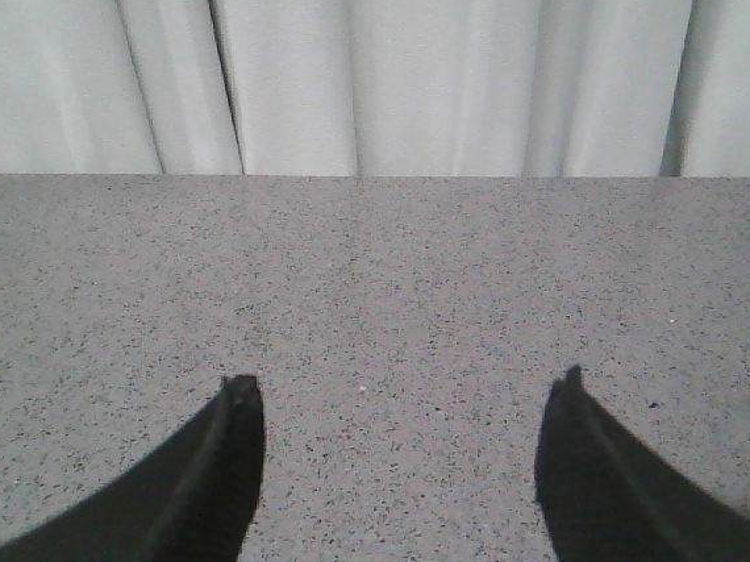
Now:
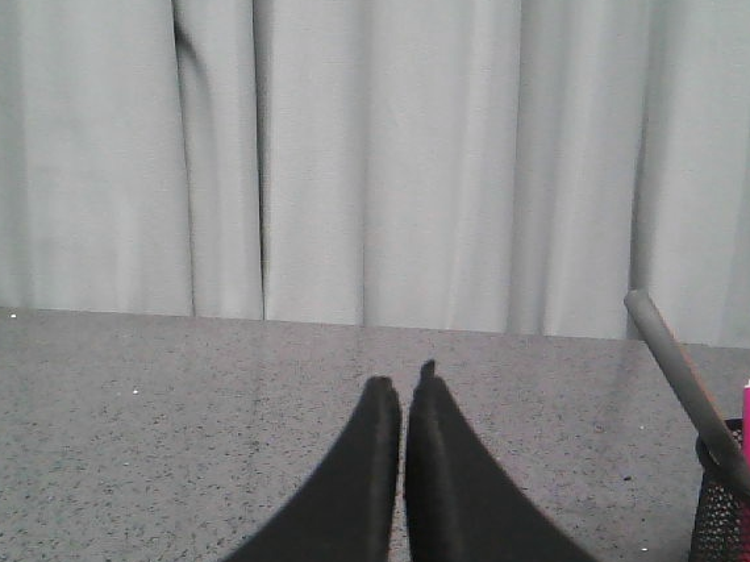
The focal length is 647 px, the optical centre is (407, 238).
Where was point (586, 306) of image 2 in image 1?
[617, 142]
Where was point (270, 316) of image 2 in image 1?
[250, 169]
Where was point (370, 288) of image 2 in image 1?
[364, 131]
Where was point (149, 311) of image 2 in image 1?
[110, 170]
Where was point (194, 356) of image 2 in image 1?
[166, 240]
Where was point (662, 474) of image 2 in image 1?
[691, 394]
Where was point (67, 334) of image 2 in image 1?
[19, 215]
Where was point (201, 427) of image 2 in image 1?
[179, 355]
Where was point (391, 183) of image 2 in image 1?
[381, 1]
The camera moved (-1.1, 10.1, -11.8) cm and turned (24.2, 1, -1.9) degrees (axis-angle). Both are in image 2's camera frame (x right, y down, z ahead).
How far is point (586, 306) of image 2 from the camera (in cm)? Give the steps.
Same point in image 1: (617, 142)
Lens distortion: small
With the camera's turn undone = (617, 142) rotated by (-24.2, -1, 1.9) degrees = (609, 428)
Disparity in y = 428 - 306 = 122 px
Pixels from centre = 428 - 238 = 190 px
Depth = (focal length * move down - pixels from centre * move ahead) / disparity = (647 * 10.1 - 190 * (-11.8)) / 122 = (6534.7 - (-2242)) / 122 = 8776.7 / 122 = 71.9 cm
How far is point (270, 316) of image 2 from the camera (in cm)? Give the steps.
Same point in image 1: (250, 169)
Lens distortion: small
With the camera's turn undone = (250, 169) rotated by (-24.2, -1, 1.9) degrees = (228, 444)
Disparity in y = 444 - 316 = 128 px
Pixels from centre = 444 - 238 = 206 px
Depth = (focal length * move down - pixels from centre * move ahead) / disparity = (647 * 10.1 - 206 * (-11.8)) / 128 = (6534.7 - (-2430.8)) / 128 = 8965.5 / 128 = 70.0 cm
